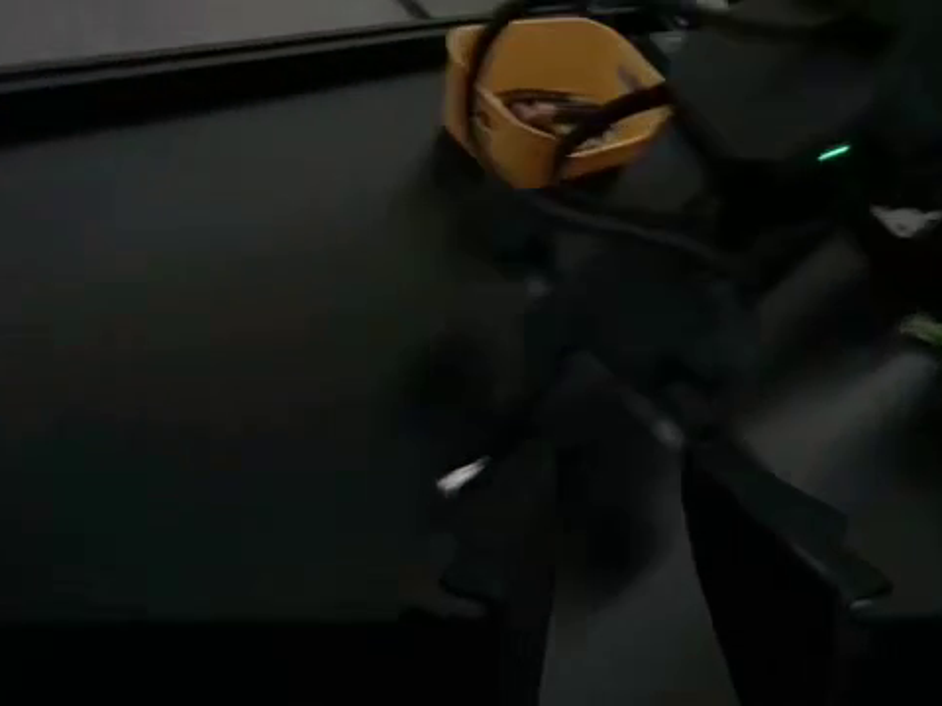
Operator: The yellow bin at (562,51) relative to the end effector axis, up/down, as seen from the wrist camera?
Robot: About 10.9cm up.
Operator: If the end effector travels 70cm straight along where it's pointed, does it stop short of the yellow bin at (562,51)? Answer yes or no.
Robot: no
Operator: Could you tell me how far to the left or right the yellow bin at (562,51) is from the fingers?
Robot: 1.0cm left to line up with the yellow bin at (562,51).
